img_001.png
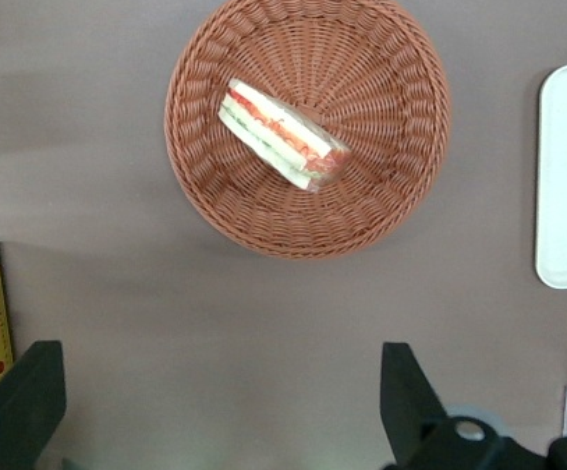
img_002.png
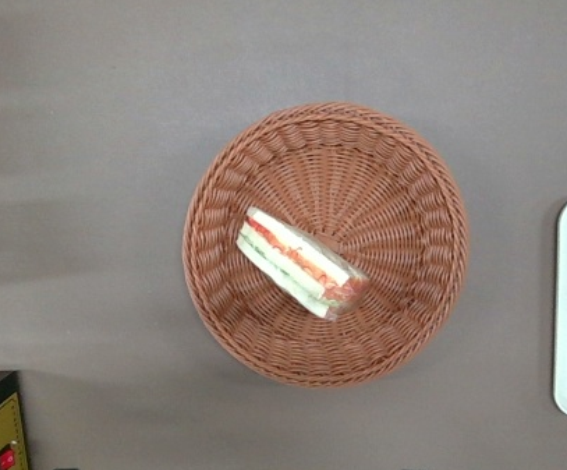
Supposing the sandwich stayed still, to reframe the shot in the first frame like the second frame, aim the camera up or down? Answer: up
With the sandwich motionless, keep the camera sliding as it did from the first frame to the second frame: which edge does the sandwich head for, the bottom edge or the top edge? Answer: the bottom edge
